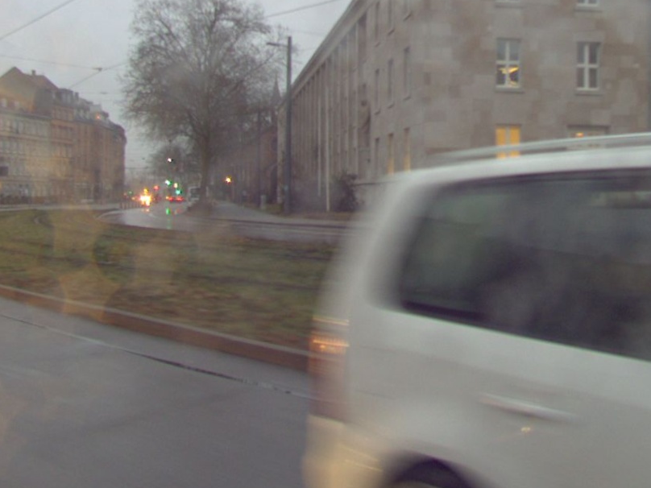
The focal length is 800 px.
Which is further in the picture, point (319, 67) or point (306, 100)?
point (306, 100)

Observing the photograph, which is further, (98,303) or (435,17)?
(435,17)

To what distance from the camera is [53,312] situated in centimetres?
999

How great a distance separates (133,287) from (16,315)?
2.12 m

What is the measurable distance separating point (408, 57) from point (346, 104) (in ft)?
59.5

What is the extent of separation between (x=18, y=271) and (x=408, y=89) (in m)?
24.2

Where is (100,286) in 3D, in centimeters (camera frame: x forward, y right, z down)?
(1197, -325, 58)

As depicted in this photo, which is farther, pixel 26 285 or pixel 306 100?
pixel 306 100

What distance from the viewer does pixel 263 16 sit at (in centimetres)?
5571

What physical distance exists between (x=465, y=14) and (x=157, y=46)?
29.1m

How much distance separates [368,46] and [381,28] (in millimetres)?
3343

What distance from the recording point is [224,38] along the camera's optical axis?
58.1m

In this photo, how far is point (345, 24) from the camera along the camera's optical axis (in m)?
50.5

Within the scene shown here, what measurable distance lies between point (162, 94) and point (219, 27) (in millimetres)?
7494

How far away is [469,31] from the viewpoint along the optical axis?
3225 cm

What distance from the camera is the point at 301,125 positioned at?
76519mm

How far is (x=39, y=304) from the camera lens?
1038cm

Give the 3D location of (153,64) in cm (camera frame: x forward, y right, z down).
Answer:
(6310, -1346, -1377)

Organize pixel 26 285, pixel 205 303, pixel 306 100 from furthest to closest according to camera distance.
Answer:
1. pixel 306 100
2. pixel 26 285
3. pixel 205 303

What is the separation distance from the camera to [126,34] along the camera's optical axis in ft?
182

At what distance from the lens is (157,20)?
5922cm

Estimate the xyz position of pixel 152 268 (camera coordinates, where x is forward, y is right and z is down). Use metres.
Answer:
(15.44, -3.24, 0.42)

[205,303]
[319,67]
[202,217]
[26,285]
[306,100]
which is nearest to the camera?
[205,303]
